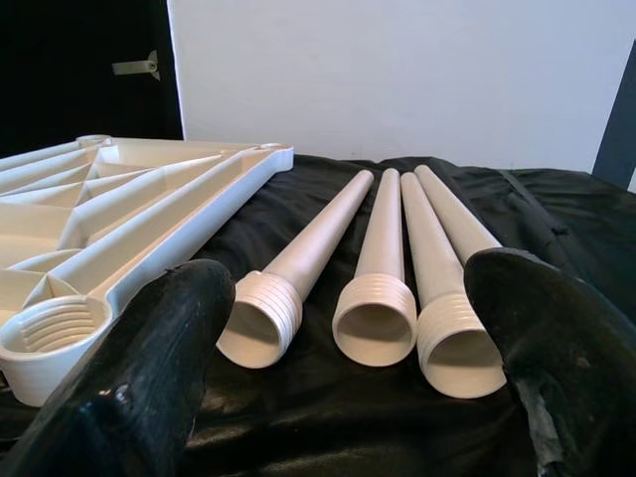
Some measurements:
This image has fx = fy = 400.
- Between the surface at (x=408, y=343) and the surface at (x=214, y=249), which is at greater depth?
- The surface at (x=214, y=249).
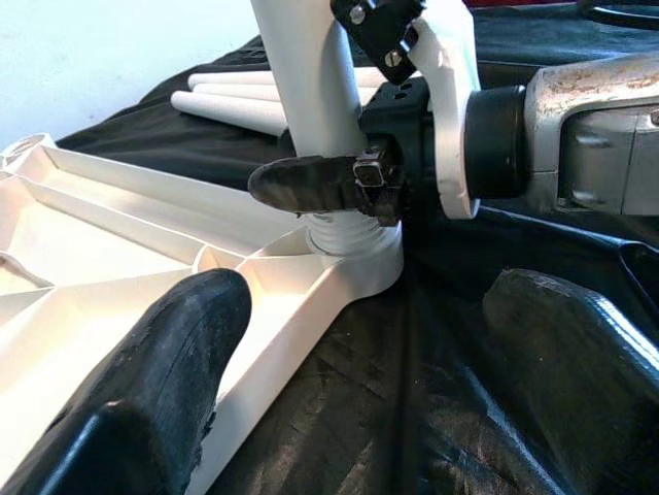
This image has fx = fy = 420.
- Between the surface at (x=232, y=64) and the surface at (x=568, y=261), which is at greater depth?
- The surface at (x=232, y=64).
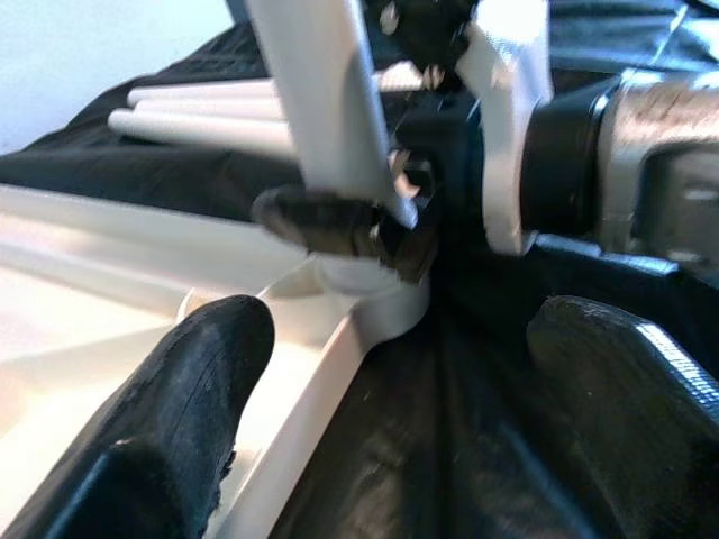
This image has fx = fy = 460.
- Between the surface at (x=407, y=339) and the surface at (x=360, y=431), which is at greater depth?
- The surface at (x=407, y=339).
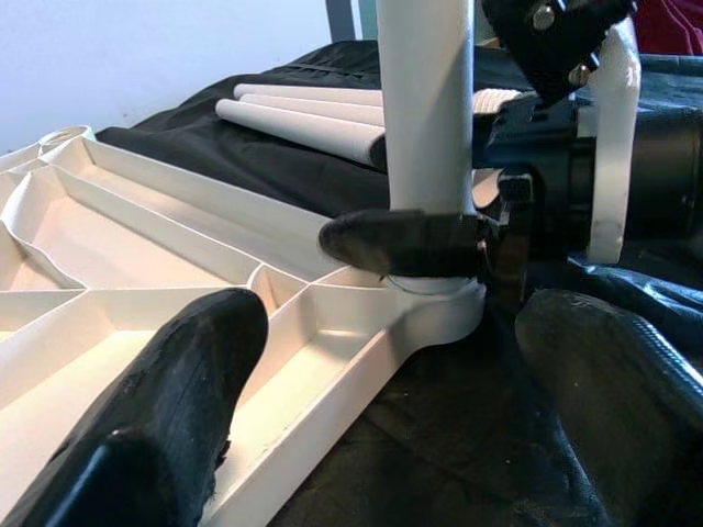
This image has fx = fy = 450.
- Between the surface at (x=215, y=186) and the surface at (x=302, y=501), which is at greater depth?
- The surface at (x=215, y=186).
